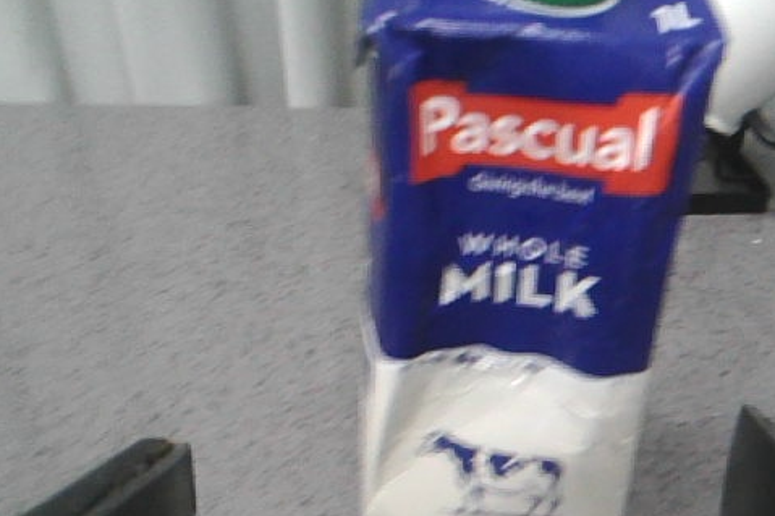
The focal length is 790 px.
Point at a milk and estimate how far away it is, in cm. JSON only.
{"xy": [536, 126], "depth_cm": 16.0}
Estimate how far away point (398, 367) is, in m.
0.19
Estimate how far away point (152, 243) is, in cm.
45.2
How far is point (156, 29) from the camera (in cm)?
59.4
